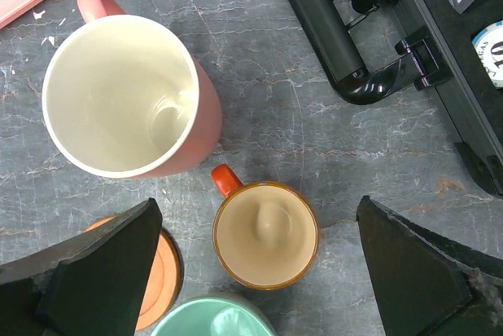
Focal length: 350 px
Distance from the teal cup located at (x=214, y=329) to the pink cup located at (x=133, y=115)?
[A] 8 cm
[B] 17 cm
[B]
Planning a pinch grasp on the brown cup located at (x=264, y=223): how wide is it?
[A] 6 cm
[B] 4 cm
[A]
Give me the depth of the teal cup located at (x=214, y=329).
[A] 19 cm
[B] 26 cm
[B]
